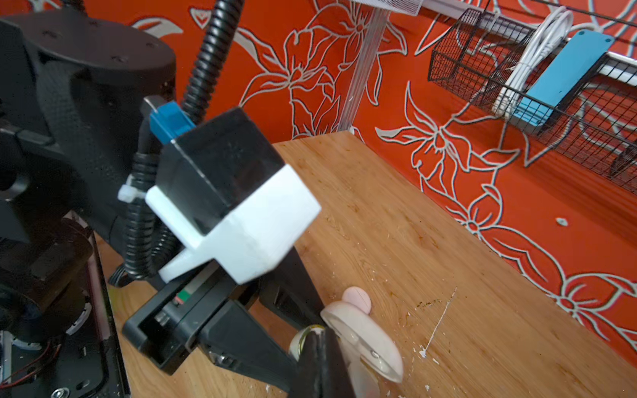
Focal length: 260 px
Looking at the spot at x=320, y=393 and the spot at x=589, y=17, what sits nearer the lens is the spot at x=320, y=393.
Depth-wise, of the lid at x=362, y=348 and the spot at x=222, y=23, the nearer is the spot at x=222, y=23.
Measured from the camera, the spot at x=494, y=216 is 64.1 cm away.
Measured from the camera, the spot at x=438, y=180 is 73.2 cm away.
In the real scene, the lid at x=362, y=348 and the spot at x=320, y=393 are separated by 7.9 cm, point to point.
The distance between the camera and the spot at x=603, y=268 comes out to 51.6 cm.
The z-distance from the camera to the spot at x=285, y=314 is 18.7 cm.
